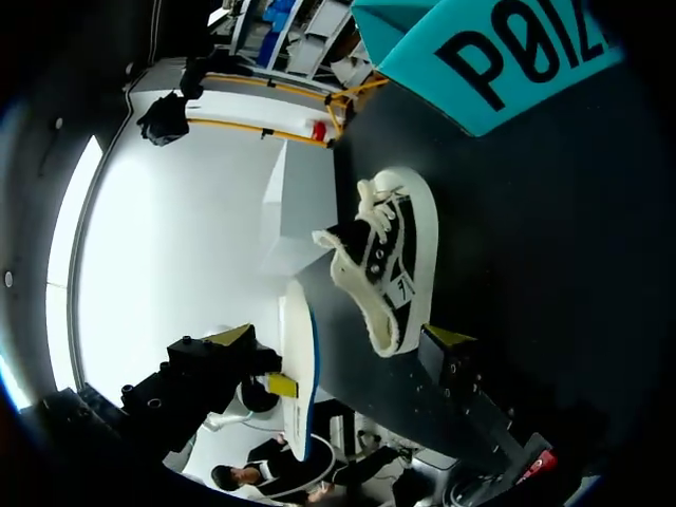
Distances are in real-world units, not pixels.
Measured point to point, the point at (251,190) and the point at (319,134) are 95 centimetres apart.
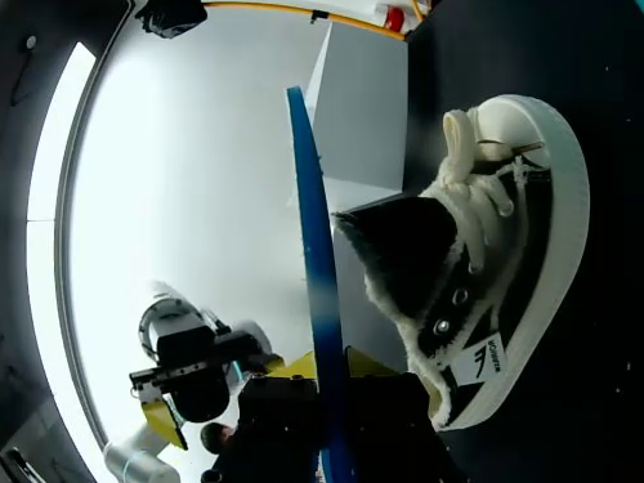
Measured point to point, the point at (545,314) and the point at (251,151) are 163 centimetres apart.
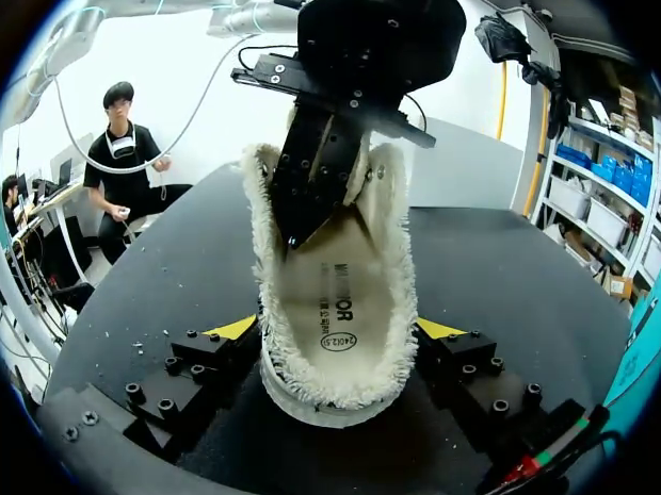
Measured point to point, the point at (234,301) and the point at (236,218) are 14 centimetres apart.
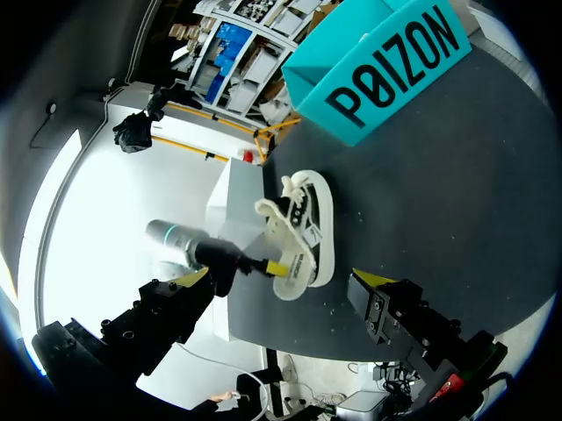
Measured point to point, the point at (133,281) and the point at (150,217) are 64 centimetres apart.
